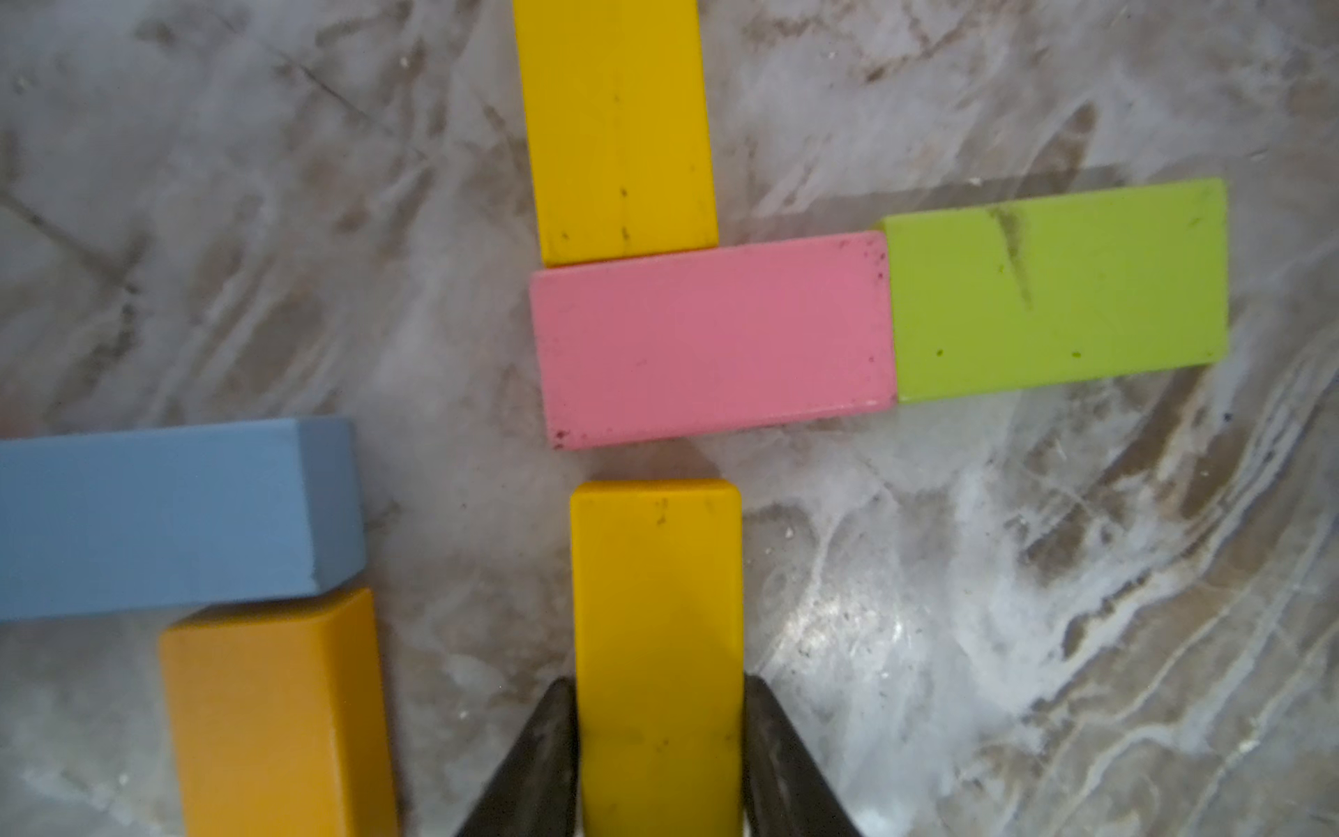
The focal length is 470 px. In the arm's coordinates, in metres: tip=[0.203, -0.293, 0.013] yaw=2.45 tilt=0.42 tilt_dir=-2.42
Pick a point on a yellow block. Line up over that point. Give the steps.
Yellow block: at (657, 580)
Spot straight below the gripper: (661, 701)
Error right in the picture ≈ -0.002 m
Error up in the picture ≈ 0.028 m
Picture right, in the arm's axes = (cos(yaw), sin(yaw)) = (cos(2.45), sin(2.45)) = (-0.770, 0.638)
Picture up, in the arm's axes = (-sin(yaw), cos(yaw)) = (-0.638, -0.770)
Move = error right × picture right + error up × picture up = -0.002 × (-0.770, 0.638) + 0.028 × (-0.638, -0.770) = (-0.016, -0.023) m
New position = tip + move = (0.203, -0.293) + (-0.016, -0.023) = (0.187, -0.316) m
Distance to move = √((-0.016)² + (-0.023)²) = 0.028 m
Already lined up (within 0.02 m)? 0.028 ≥ 0.02, so no
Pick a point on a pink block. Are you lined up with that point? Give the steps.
Pink block: at (713, 340)
Spot straight below the gripper: (661, 701)
Error right in the picture ≈ 0.007 m
Error up in the picture ≈ 0.067 m
Picture right, in the arm's axes = (cos(yaw), sin(yaw)) = (cos(2.45), sin(2.45)) = (-0.770, 0.638)
Picture up, in the arm's axes = (-sin(yaw), cos(yaw)) = (-0.638, -0.770)
Move = error right × picture right + error up × picture up = 0.007 × (-0.770, 0.638) + 0.067 × (-0.638, -0.770) = (-0.048, -0.047) m
New position = tip + move = (0.203, -0.293) + (-0.048, -0.047) = (0.155, -0.340) m
Distance to move = √((-0.048)² + (-0.047)²) = 0.067 m
Lined up (within 0.02 m)? 0.067 ≥ 0.02, so no
